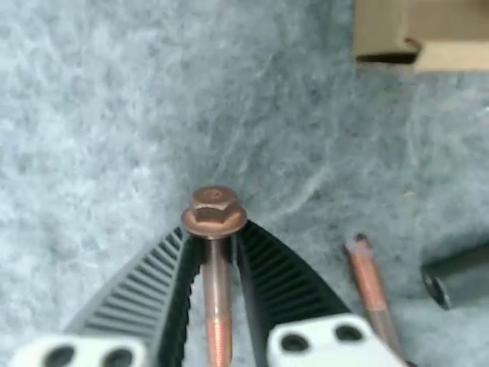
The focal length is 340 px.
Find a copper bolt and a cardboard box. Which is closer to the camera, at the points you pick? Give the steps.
Copper bolt: at (359, 248), depth: about 13.1 cm
Cardboard box: at (422, 34), depth: about 8.4 cm
Compare the depths: 8.4 < 13.1
Closer to the camera: cardboard box
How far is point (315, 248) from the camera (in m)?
0.137
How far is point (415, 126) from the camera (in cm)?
12.7
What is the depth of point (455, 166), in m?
0.131
